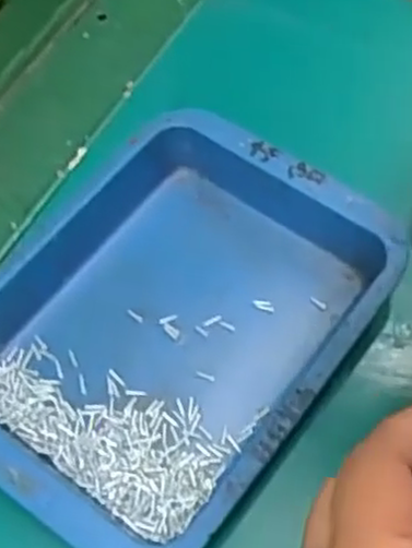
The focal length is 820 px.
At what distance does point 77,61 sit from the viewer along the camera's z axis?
1.260 feet

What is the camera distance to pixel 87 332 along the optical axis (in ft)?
1.017

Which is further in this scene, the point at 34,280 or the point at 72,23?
the point at 72,23

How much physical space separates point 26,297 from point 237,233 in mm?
85

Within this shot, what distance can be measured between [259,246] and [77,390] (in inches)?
3.52

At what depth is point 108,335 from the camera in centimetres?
30.8

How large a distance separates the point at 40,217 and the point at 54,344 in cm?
6.0

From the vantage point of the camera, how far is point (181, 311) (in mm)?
311

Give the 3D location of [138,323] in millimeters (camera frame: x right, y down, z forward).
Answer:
(-25, 19, 310)

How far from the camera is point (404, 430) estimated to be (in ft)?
0.771

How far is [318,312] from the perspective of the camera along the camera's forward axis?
1.013ft

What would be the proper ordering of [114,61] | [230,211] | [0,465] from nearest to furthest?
[0,465] < [230,211] < [114,61]

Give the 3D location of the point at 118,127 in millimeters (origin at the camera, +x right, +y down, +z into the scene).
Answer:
(-38, -64, 363)

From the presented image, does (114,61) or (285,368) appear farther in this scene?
(114,61)

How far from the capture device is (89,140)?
14.14 inches

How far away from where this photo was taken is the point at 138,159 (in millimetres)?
331

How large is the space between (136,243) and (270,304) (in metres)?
0.060

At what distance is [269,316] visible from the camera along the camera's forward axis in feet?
1.012

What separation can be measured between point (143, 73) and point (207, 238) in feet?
0.309

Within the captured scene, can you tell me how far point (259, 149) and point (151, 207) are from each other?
0.052 meters

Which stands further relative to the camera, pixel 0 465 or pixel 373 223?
pixel 373 223

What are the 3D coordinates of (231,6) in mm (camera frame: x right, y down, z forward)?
(12, -127, 389)

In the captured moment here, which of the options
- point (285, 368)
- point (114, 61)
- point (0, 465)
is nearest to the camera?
point (0, 465)
